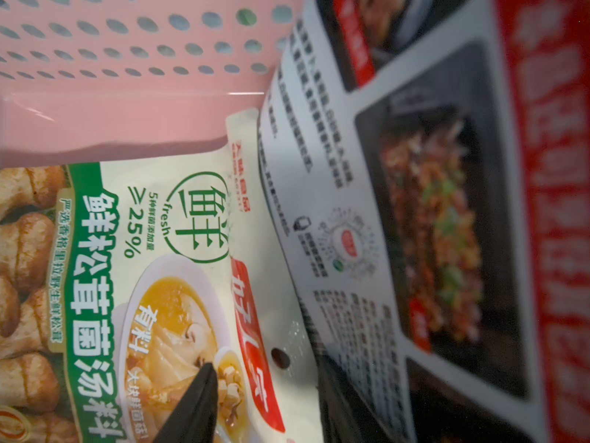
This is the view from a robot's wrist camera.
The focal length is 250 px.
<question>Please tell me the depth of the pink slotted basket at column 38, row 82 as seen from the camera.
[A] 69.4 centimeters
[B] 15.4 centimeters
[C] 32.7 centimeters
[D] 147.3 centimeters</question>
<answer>[B]</answer>
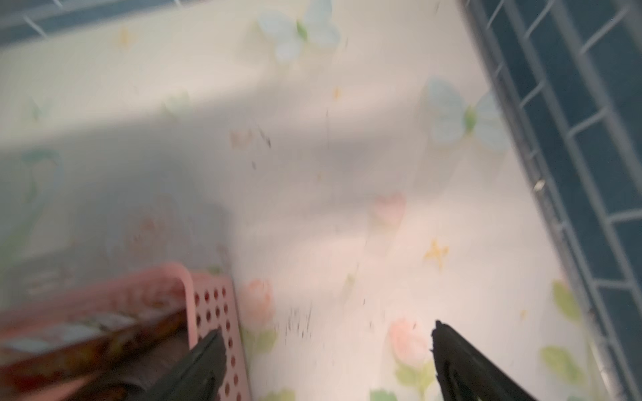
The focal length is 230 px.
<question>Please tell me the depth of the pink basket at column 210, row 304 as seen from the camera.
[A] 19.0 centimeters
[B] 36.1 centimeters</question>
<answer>[A]</answer>
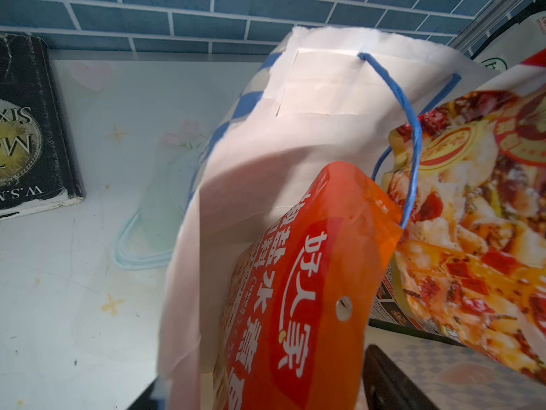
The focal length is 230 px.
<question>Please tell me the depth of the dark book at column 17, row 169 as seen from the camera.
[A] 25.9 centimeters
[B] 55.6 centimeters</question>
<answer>[A]</answer>
